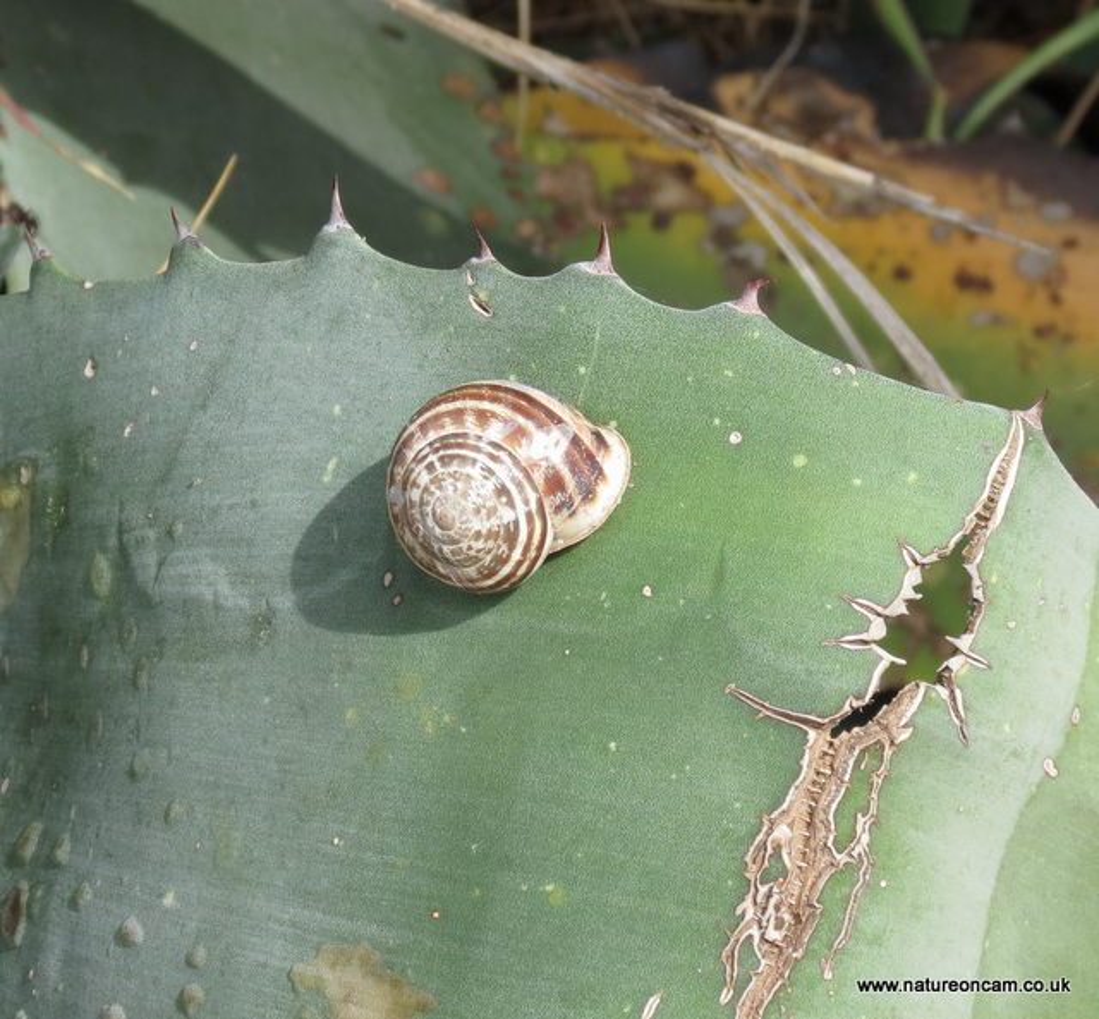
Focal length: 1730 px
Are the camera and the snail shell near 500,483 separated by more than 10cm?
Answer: yes
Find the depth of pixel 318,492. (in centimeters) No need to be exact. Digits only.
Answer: 20
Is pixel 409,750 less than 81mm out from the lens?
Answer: no
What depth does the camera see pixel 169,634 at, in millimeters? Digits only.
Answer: 198
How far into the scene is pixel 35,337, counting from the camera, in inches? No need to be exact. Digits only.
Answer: 8
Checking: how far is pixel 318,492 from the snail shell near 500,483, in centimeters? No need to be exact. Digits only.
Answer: 2
